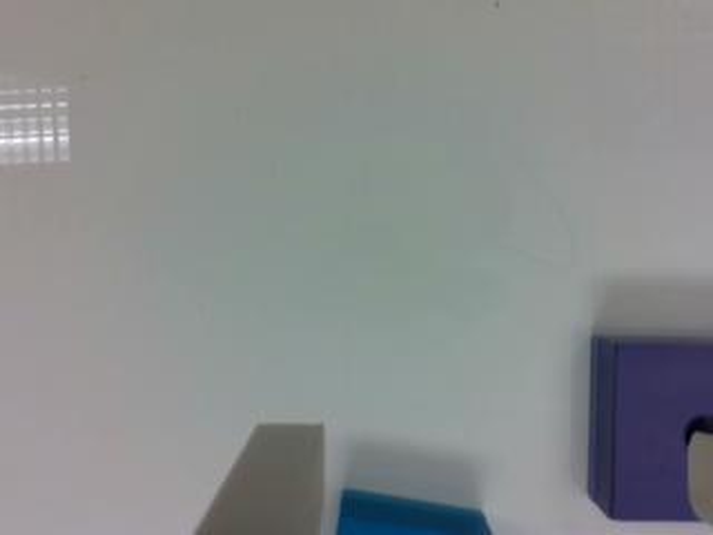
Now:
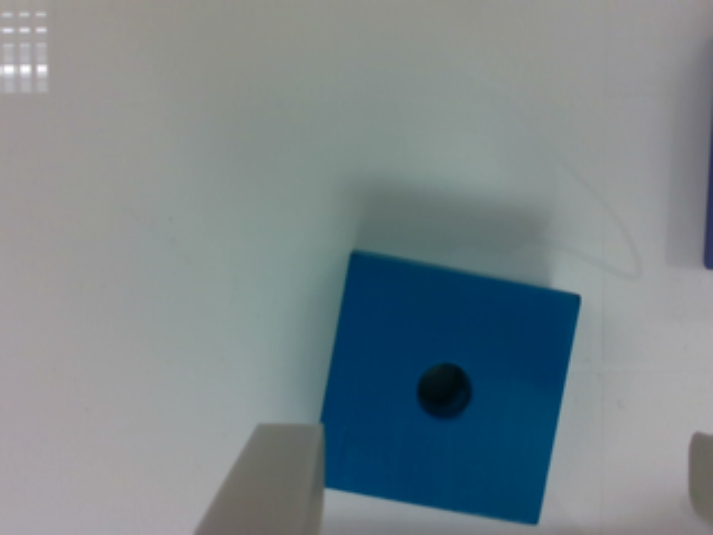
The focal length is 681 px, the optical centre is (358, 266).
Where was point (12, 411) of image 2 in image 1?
out of view
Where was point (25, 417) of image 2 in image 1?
out of view
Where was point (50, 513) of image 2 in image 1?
out of view
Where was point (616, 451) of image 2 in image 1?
out of view
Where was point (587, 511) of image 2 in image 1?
out of view
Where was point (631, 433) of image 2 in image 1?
out of view
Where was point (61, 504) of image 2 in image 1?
out of view
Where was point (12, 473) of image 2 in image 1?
out of view
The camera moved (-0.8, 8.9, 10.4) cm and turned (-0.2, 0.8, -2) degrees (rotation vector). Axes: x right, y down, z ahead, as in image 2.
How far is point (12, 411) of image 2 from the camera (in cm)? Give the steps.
In image 1: out of view, so can't triangulate
Depth ~ 23.8 cm
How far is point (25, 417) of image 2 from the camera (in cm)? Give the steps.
In image 1: out of view, so can't triangulate
Depth ~ 23.9 cm
